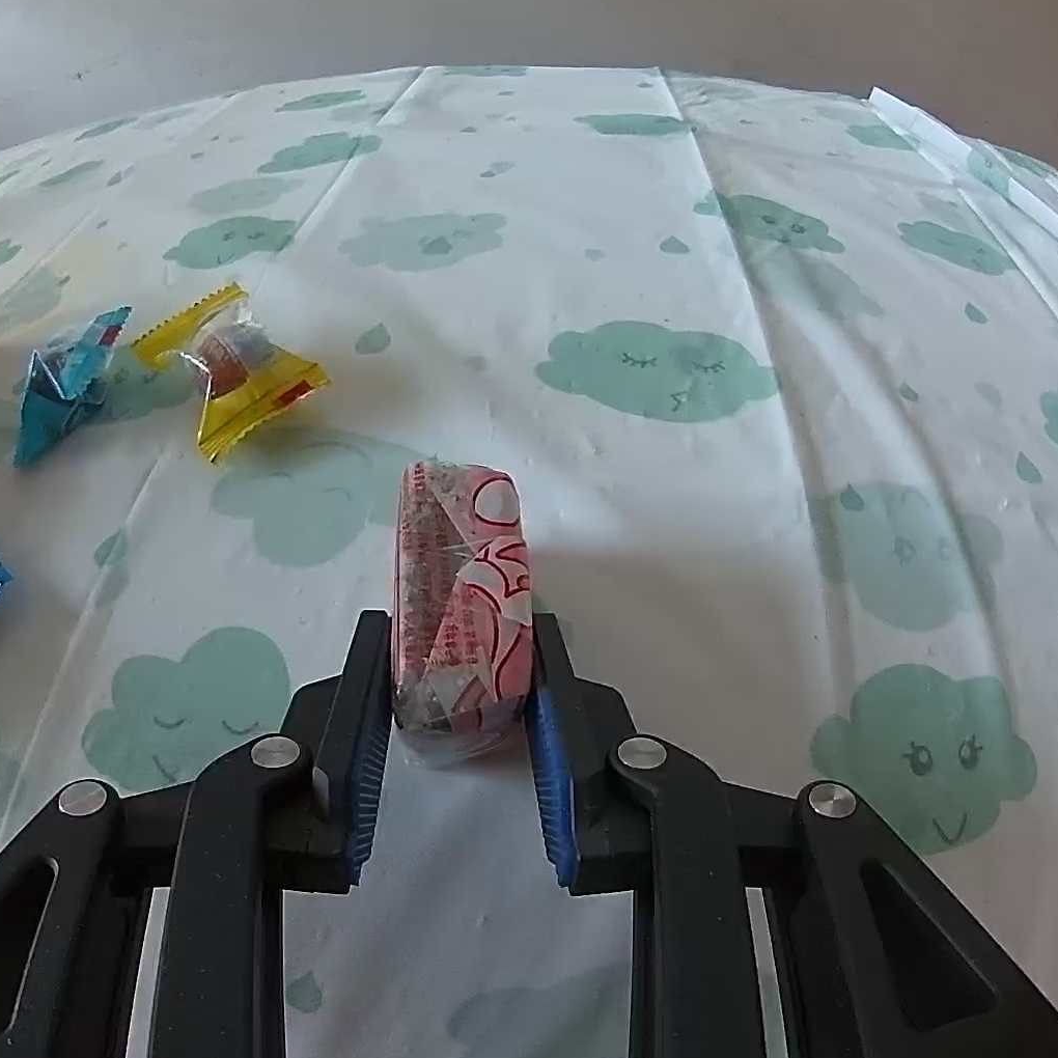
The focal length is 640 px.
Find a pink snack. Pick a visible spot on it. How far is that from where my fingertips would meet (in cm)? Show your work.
Where the fingertips would meet: pixel (459, 642), depth ~ 12.9 cm
Pink snack: pixel (463, 583), depth ~ 10.5 cm
Ahead = object depth - fingertip depth = 10.5 - 12.9 = -2.4 cm
Right of the fingertips ~ 0.0 cm
Down from the fingertips ~ -1.7 cm
Distance = sqrt(ahead**2 + right**2 + down**2) = sqrt((-2.4)**2 + 0.0**2 + (-1.7)**2) = 2.9 cm
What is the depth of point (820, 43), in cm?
76.2
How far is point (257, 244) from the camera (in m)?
0.256
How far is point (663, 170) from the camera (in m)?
0.271
